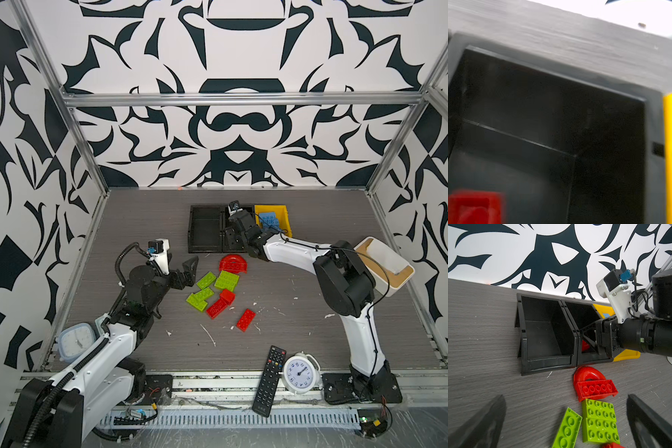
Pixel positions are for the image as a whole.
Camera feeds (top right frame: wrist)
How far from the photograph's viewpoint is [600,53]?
0.945 ft

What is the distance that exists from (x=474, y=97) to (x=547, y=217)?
9.8cm

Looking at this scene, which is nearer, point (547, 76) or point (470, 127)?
point (547, 76)

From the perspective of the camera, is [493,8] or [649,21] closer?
[493,8]

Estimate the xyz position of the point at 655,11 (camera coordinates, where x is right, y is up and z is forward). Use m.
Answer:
(0.102, 0.109, 0.348)

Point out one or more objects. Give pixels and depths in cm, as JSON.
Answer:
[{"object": "black tray", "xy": [528, 111], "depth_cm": 16.2}]

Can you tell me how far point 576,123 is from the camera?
0.165 metres

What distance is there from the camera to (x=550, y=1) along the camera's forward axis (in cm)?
32.1

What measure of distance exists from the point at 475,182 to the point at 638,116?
0.110m

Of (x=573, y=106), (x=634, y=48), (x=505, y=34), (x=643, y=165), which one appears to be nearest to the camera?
(x=643, y=165)

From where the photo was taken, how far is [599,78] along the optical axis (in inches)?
5.68

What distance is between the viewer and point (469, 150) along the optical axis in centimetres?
16.9

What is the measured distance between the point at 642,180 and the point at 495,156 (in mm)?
99

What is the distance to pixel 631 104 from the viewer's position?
5.80 inches

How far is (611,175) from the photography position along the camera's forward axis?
0.149 m

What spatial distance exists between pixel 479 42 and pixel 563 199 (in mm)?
122

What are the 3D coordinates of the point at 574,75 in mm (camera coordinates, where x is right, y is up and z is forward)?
(6, 18, 139)

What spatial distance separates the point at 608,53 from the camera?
29.1cm
